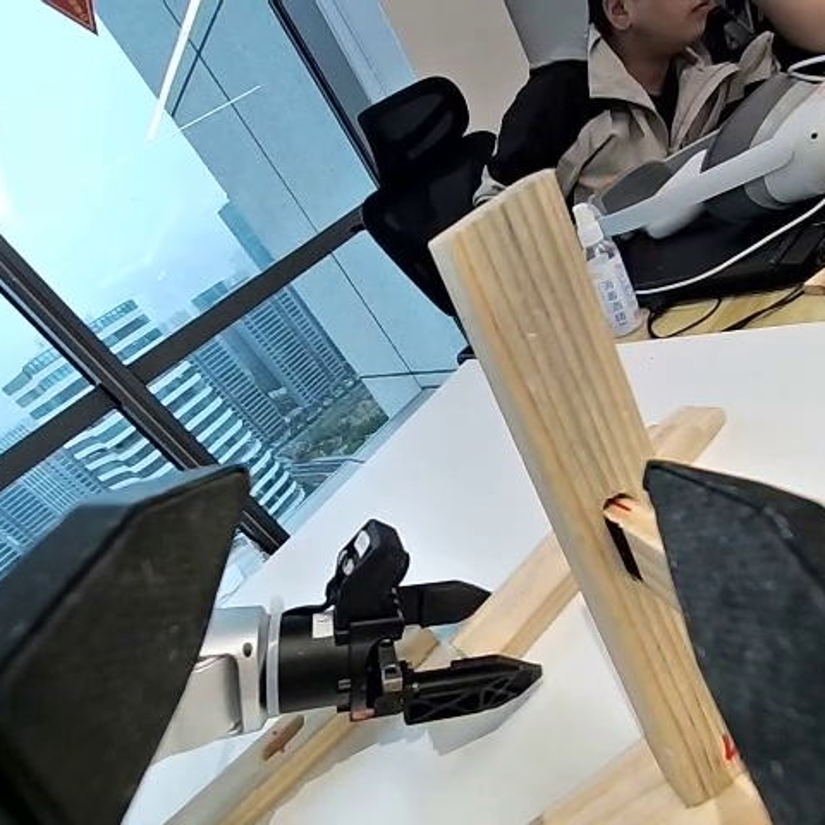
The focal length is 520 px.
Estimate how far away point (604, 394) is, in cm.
16.6
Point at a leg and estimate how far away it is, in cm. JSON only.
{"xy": [566, 464], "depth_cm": 16.7}
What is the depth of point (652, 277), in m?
0.591
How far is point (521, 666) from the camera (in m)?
0.282
